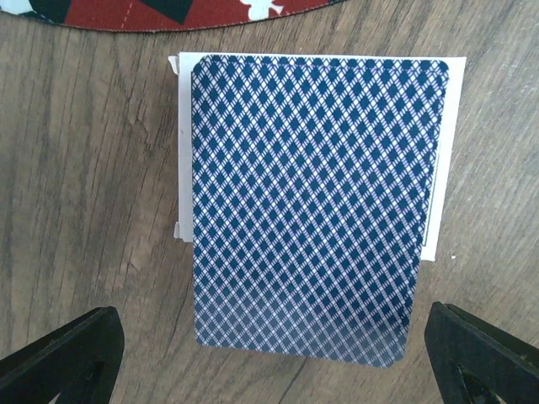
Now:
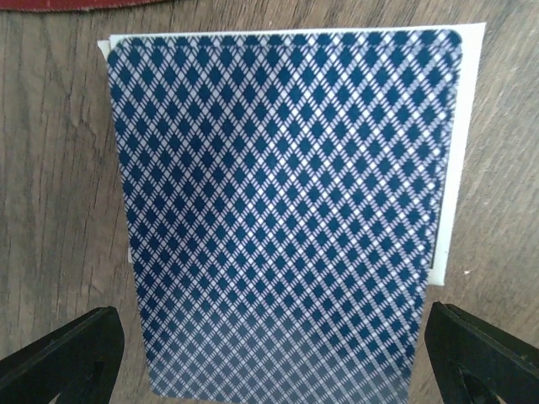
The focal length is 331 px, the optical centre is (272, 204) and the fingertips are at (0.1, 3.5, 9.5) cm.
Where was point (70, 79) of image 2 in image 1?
[131, 85]
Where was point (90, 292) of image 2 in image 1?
[128, 269]
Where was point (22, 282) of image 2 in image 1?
[67, 259]
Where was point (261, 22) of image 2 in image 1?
[293, 48]
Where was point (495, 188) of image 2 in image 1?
[476, 187]
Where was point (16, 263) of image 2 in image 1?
[64, 241]
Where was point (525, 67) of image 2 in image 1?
[498, 92]
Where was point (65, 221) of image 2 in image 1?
[112, 206]
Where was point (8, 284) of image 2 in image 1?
[54, 261]
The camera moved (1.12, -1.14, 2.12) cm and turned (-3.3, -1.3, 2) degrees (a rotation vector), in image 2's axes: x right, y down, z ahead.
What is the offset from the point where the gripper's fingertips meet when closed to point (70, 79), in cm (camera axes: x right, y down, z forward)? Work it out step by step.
In image 1: (131, 85)
Lens distortion: small
Corrected for the turn = (131, 85) rotated by (3.3, 1.3, -2) degrees = (132, 69)
Disparity in x = 132 − 70 = 62 px
Pixels from centre = 132 − 272 = -140 px
Depth = (focal length × move right − pixels from centre × move ahead) ÷ disparity = (331 × 1.12 − (-140) × 2.12) ÷ 62 = (370.72 − (-296.8)) ÷ 62 = 667.52 ÷ 62 = 10.8 cm
Right of the camera ≈ -6.7 cm
Down from the camera ≈ -4.2 cm
Offset = (right, down, depth) − fingertips = (-6.7, -4.2, 10.8) − (0.1, 3.5, 9.5) = (-6.8, -7.7, 1.3) cm
Would closing now pinch that exact spot? no
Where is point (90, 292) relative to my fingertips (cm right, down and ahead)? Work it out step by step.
In image 1: (128, 269)
Lens distortion: small
Corrected for the turn = (128, 269) rotated by (3.3, 1.3, -2) degrees = (140, 254)
Disparity in x = 140 − 90 = 50 px
Pixels from centre = 140 − 272 = -132 px
Depth = (focal length × move right − pixels from centre × move ahead) ÷ disparity = (331 × 1.12 − (-132) × 2.12) ÷ 50 = (370.72 − (-279.84)) ÷ 50 = 650.56 ÷ 50 = 13.0 cm
Right of the camera = (x − centre x) × depth ÷ focal length = (90 − 272) × 13.0 ÷ 331 = -7.1 cm
Down from the camera = (y − centre y) × depth ÷ focal length = (292 − 204) × 13.0 ÷ 331 = 3.5 cm
Offset = (right, down, depth) − fingertips = (-7.1, 3.5, 13.0) − (0.1, 3.5, 9.5) = (-7.2, 0.0, 3.5) cm
Would closing now pinch that exact spot? no
